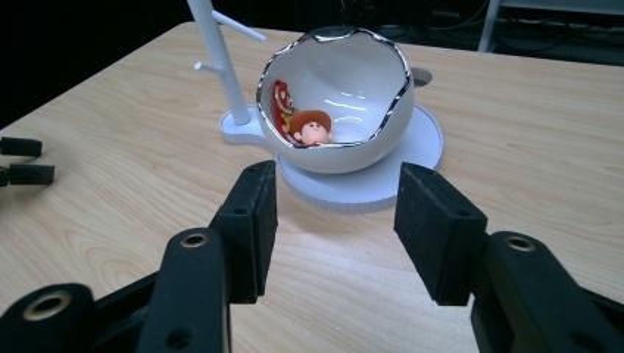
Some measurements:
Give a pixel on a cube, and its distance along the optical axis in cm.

This photo doesn't show any cube.

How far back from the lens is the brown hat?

Maybe 30.2 cm.

